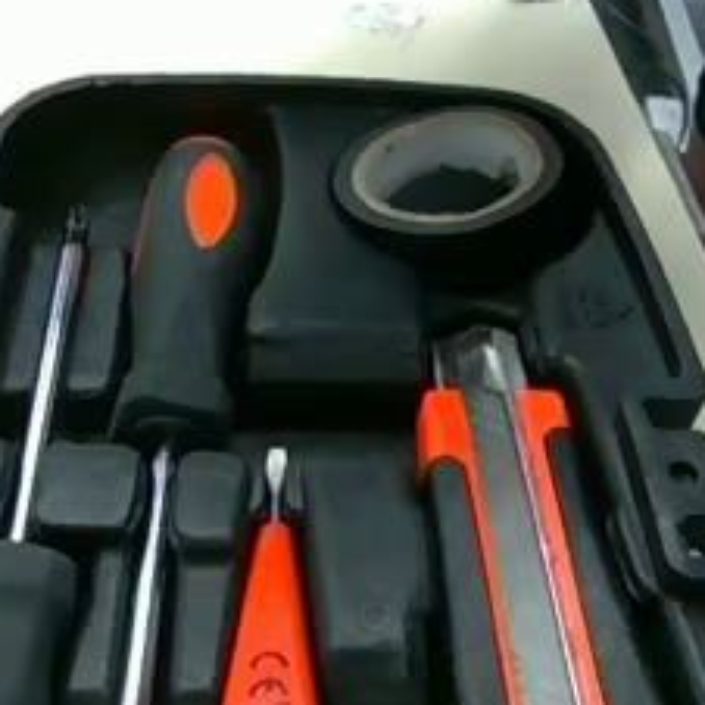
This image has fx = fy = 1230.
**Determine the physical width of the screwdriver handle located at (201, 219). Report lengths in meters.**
roughly 0.024 m

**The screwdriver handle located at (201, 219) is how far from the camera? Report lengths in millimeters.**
roughly 261 mm

